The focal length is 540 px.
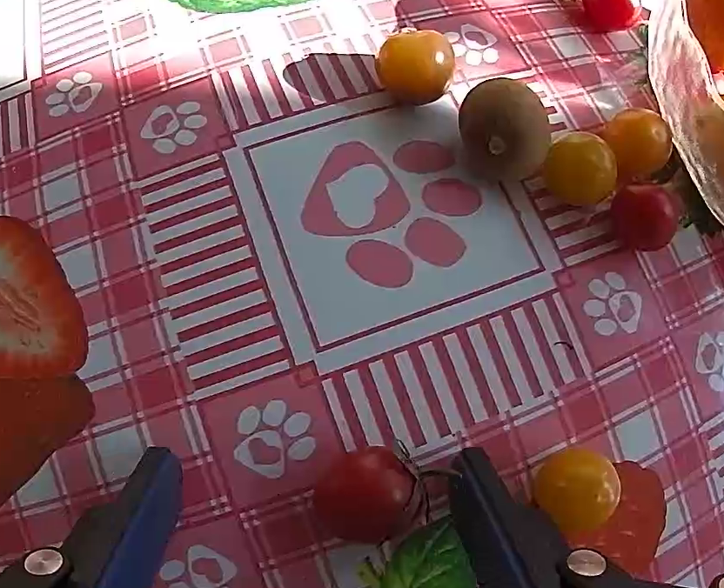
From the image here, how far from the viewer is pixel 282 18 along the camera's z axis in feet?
0.53

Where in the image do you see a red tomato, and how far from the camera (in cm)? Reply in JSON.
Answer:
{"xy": [366, 494], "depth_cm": 10.7}

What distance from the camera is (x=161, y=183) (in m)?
0.14

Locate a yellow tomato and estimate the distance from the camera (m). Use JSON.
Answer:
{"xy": [577, 491], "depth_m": 0.112}

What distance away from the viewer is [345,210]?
144 millimetres

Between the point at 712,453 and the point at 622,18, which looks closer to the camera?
the point at 712,453

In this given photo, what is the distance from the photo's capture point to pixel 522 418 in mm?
131

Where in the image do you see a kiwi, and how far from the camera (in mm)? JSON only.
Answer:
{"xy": [503, 129], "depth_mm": 131}

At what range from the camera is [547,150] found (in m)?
0.14

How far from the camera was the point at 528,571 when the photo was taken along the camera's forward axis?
0.07m

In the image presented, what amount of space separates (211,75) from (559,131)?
11.1cm

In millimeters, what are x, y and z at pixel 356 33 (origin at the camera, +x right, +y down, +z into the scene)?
(0, -86, 163)

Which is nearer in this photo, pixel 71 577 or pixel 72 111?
pixel 71 577

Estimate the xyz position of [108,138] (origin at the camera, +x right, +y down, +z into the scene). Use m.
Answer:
(-0.076, -0.048, 0.146)

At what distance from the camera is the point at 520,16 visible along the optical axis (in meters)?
0.17

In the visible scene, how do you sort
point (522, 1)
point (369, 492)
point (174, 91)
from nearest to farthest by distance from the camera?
1. point (369, 492)
2. point (174, 91)
3. point (522, 1)

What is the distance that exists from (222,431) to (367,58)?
120mm

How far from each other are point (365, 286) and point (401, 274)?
1.0cm

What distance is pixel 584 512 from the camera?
0.11 m

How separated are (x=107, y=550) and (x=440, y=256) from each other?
10.6 cm
